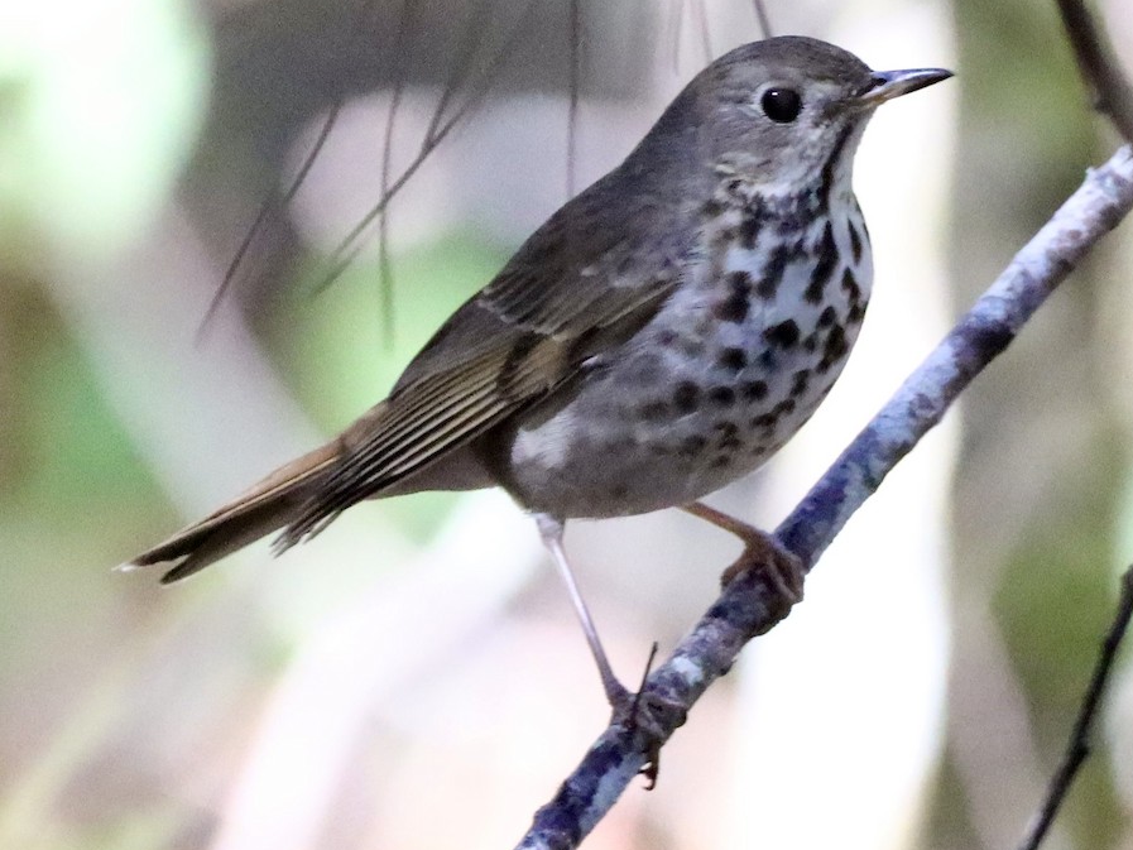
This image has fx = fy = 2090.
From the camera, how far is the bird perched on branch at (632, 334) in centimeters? 34.5
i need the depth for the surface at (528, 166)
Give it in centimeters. 42.8
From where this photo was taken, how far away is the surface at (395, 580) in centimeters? 44.1
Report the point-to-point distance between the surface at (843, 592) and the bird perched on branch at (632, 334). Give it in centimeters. 10.7
